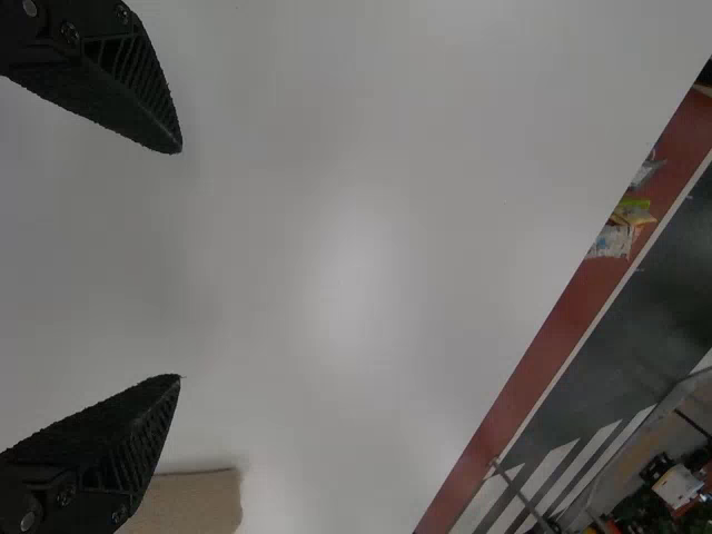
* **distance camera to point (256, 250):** 291 millimetres.
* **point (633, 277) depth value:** 2861 millimetres.
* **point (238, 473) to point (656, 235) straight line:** 2998 millimetres.
